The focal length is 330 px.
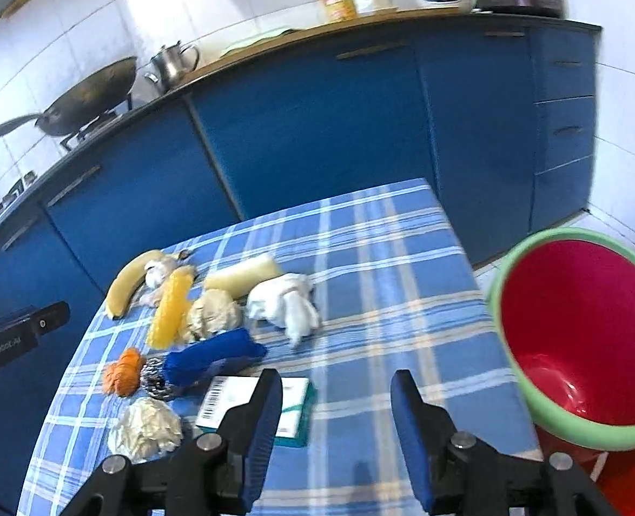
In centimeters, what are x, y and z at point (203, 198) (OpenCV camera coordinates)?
(-23.4, -12.5, 64.6)

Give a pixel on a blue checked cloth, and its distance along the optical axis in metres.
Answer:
(385, 287), 0.310 metres

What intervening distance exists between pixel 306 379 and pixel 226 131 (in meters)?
0.518

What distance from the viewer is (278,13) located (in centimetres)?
88.4

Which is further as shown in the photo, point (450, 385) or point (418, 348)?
point (418, 348)

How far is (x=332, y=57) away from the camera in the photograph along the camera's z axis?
0.567m

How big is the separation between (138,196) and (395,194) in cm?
49.4

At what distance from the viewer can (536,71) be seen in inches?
26.47

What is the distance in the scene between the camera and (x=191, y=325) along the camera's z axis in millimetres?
303

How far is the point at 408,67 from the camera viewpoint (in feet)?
2.009

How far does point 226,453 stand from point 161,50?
1066 millimetres

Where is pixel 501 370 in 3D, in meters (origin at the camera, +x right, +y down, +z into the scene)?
(0.134, 0.080, 0.205)

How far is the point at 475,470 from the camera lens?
0.055m

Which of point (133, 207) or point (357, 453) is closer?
point (357, 453)

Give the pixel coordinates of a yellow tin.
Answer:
(338,1)

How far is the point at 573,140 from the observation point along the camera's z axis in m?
0.835

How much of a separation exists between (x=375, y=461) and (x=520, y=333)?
0.333 m

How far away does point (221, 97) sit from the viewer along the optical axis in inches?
21.81

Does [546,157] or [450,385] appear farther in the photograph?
[546,157]
